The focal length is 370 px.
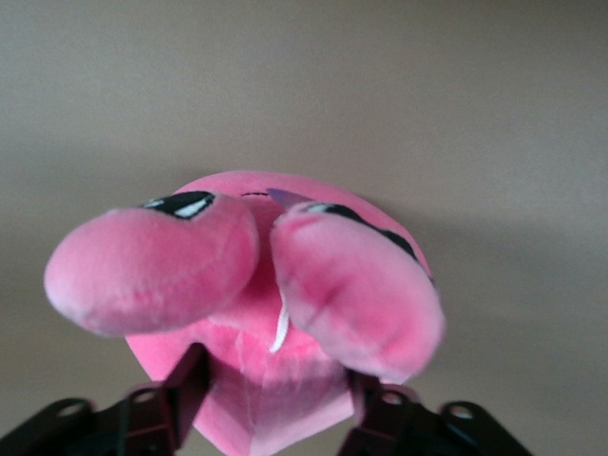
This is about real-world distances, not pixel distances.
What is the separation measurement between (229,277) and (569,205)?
0.874 ft

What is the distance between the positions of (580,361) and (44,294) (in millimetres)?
432

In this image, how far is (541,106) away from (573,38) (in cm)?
4.5

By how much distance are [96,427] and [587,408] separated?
1.132ft

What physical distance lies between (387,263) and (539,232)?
0.233 meters

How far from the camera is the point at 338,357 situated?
0.298 feet

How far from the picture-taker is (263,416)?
135 millimetres

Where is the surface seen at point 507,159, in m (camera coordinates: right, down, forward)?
(0.141, -0.049, 0.256)

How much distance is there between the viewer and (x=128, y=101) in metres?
0.267

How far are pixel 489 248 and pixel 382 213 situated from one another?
8.4cm

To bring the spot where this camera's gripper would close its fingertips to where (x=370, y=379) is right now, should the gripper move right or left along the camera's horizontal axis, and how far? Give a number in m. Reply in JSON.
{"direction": "right", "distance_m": 0.032}

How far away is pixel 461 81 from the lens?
0.816 ft

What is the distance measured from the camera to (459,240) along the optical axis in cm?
26.9

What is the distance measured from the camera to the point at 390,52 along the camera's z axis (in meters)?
0.249

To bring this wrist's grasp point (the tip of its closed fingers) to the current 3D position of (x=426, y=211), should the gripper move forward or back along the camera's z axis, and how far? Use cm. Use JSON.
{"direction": "forward", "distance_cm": 10.3}

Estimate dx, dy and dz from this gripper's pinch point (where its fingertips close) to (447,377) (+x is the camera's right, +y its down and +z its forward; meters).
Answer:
(0.123, 0.058, 0.126)

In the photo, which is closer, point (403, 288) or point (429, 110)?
point (403, 288)

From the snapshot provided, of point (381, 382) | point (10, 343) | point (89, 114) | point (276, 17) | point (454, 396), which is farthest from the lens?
point (10, 343)

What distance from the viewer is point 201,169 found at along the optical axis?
0.895ft

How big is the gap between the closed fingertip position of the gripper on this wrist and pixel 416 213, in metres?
0.156

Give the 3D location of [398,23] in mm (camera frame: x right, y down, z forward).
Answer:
(62, -139, 245)

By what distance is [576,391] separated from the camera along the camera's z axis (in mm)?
285

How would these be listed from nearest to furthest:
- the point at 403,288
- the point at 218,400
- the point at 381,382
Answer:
the point at 403,288
the point at 381,382
the point at 218,400

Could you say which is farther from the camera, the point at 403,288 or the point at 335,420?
the point at 335,420

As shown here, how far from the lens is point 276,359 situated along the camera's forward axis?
126 millimetres

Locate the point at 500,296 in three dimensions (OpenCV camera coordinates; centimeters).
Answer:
(14.6, 5.1, 27.5)

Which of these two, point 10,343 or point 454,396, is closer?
point 454,396
